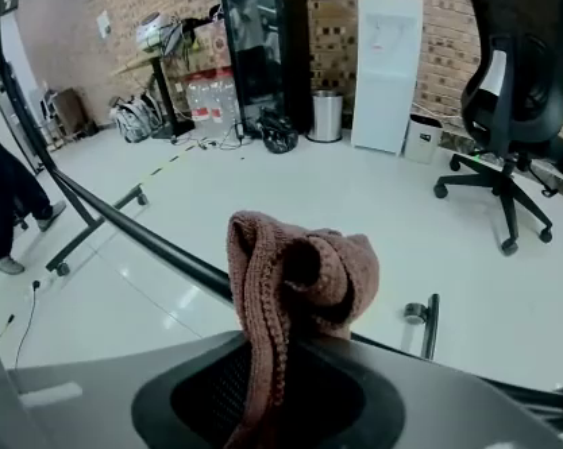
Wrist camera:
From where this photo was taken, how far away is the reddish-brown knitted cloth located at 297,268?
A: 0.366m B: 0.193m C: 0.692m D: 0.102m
D
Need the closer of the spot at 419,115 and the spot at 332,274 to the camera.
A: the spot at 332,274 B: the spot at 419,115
A
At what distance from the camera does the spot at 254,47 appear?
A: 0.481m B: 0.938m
B
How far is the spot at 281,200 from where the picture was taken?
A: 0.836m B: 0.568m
A
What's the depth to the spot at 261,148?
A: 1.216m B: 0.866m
A
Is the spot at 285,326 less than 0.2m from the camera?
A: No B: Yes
B
